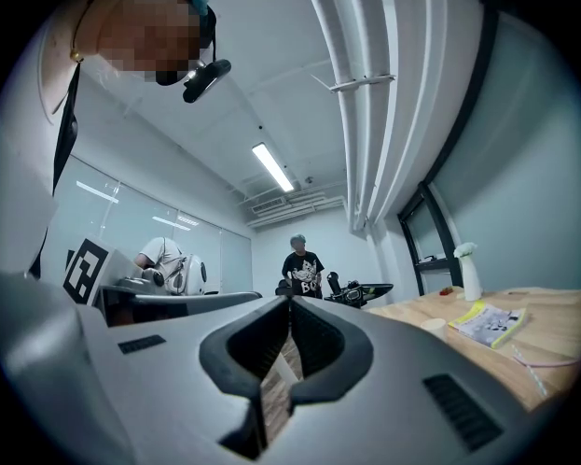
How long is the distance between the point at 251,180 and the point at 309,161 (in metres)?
1.385

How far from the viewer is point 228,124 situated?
1798 millimetres

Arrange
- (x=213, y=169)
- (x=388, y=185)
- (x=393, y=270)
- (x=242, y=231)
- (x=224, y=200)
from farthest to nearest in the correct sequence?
(x=242, y=231), (x=224, y=200), (x=213, y=169), (x=393, y=270), (x=388, y=185)

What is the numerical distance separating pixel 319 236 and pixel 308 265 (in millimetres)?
1772

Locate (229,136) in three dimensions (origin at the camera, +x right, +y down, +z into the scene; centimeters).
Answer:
(-104.0, -161.8, 201.0)

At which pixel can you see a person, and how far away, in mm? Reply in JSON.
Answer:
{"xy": [302, 268], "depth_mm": 1766}

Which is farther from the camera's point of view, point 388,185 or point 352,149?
point 388,185

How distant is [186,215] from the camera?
7.368 ft

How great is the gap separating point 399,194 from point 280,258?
9.725 ft

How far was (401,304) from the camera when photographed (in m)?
0.795

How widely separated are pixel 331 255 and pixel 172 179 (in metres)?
3.622

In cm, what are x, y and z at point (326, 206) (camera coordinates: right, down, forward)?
(89.3, -62.9, 336.0)

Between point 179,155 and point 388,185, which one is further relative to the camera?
point 179,155

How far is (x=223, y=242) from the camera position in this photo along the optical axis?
2.992 metres

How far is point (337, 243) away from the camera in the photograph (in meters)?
3.239

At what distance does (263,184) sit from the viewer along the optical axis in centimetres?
325.7

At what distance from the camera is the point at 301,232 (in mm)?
3676

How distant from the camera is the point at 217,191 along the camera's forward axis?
3.049m
